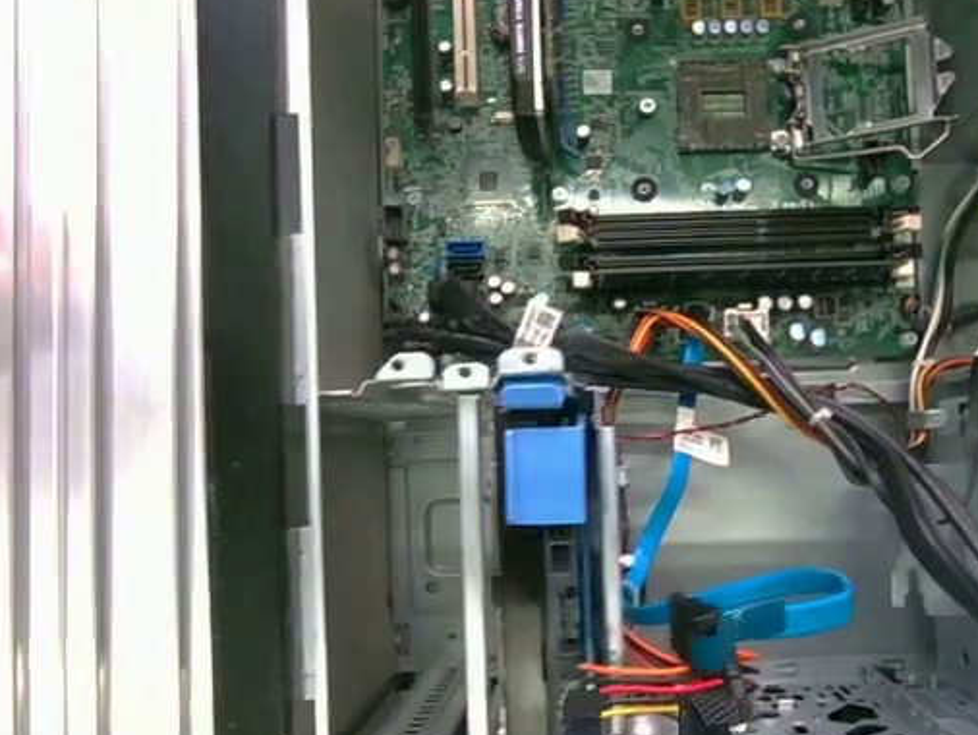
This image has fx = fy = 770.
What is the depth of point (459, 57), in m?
0.339
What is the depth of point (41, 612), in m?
0.367
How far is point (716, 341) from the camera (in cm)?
30.2
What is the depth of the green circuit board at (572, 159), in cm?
35.1
